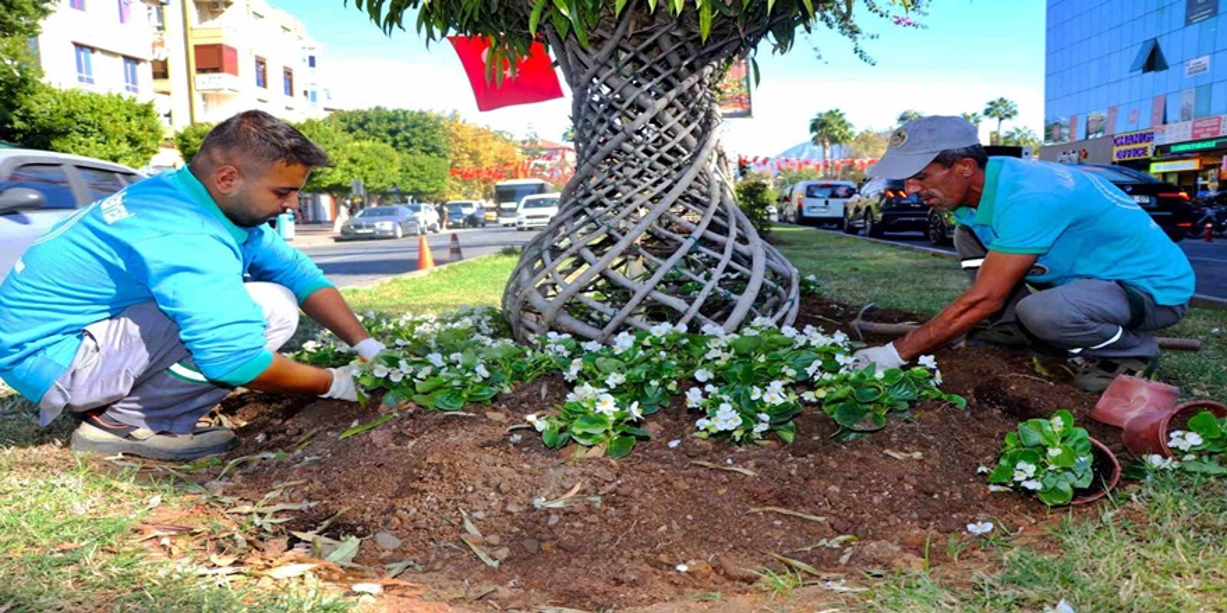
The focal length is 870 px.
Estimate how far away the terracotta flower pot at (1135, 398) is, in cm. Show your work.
Endpoints: (1096, 401), (1177, 401)
Actual span: about 23.7 cm
Span in the image = 1177 - 1096 = 81 px
Depth = focal length * actual span / span in the image = 870 * 23.7 / 81 = 254.6 cm
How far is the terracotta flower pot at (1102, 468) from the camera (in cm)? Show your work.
Endpoints: (1095, 438), (1074, 505)
Actual span: about 18.8 cm
Span in the image = sqrt((1095 - 1074)^2 + (505 - 438)^2) = 70 px
Depth = focal length * actual span / span in the image = 870 * 18.8 / 70 = 233.7 cm
